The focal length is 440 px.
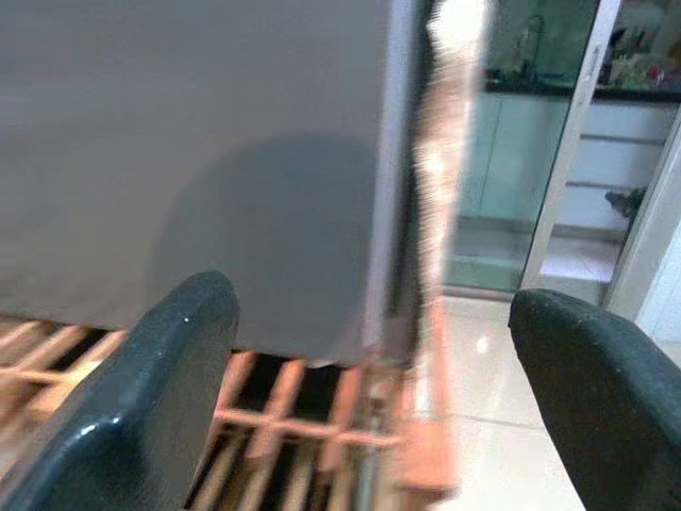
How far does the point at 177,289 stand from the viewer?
0.088m

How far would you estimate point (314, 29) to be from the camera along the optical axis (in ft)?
0.748

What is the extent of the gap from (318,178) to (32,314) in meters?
0.304

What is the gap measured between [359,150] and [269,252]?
94 mm

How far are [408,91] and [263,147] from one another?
0.092 meters

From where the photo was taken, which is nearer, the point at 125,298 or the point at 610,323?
the point at 610,323

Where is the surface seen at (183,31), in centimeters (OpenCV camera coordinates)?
(-9.1, -12.8, 24.2)

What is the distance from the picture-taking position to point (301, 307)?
311mm

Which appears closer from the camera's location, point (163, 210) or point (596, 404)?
point (596, 404)

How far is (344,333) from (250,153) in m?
0.142

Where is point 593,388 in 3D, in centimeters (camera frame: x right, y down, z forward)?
(4.1, 2.1, 7.0)

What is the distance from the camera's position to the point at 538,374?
0.291ft

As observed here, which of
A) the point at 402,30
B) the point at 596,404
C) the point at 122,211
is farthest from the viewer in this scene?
the point at 122,211

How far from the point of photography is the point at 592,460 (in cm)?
7.1

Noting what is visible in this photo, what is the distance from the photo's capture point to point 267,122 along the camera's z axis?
0.255m

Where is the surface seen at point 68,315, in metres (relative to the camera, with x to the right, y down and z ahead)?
(-0.239, 0.051, 0.372)

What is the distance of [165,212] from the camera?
0.977 feet

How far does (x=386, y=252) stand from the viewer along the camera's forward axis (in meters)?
0.274

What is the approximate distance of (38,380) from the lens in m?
0.315

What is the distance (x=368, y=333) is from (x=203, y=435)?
0.233m

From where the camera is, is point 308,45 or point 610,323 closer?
point 610,323

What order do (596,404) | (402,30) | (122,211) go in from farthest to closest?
1. (122,211)
2. (402,30)
3. (596,404)

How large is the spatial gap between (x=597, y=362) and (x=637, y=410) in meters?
0.010
